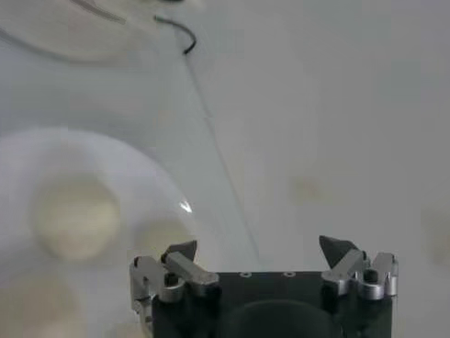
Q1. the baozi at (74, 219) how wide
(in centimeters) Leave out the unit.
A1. 8.3

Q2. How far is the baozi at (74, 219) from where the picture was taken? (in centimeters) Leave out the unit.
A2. 30.1

